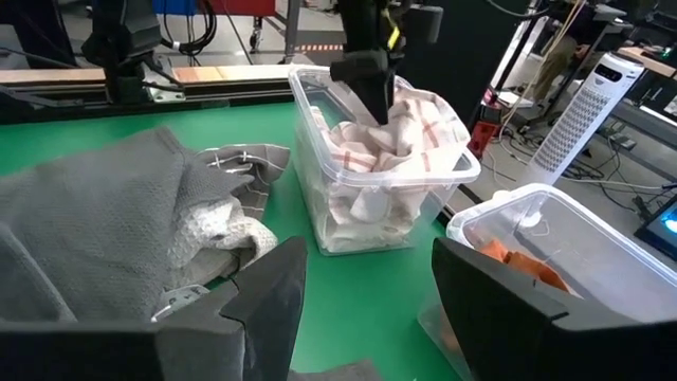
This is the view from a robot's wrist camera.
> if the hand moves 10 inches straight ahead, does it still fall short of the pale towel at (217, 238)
Nope.
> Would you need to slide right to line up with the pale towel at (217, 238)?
Nope.
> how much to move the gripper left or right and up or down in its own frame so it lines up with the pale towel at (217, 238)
Left by 4.8 inches, down by 3.5 inches.
